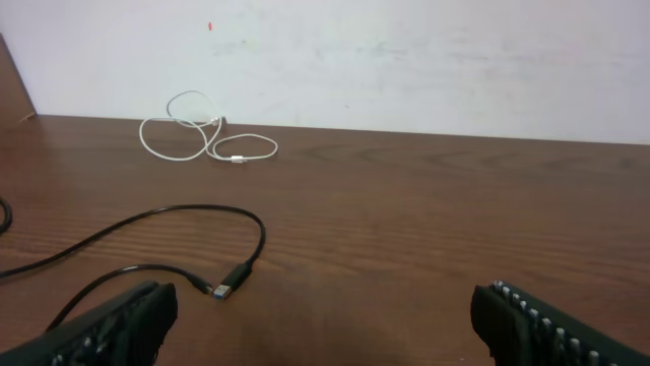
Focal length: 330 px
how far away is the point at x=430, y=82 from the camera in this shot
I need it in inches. Looks like 22.3 in.
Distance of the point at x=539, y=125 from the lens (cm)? About 59.9 cm.
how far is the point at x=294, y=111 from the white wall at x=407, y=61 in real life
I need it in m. Just about 0.214 m.
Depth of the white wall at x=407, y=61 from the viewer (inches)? Close to 21.6 in.
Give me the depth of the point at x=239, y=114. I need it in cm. 60.7 cm or so.
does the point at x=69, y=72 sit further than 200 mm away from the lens Yes.
